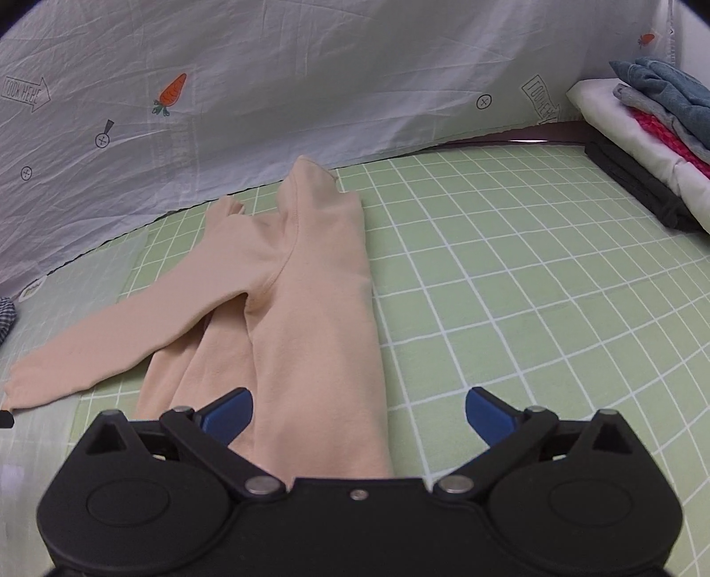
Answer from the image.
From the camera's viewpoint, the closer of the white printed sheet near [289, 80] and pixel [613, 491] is pixel [613, 491].
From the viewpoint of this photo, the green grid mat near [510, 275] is 26 centimetres away.
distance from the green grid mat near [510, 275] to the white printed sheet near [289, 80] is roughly 37 centimetres
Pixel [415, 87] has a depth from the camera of 39 centimetres.
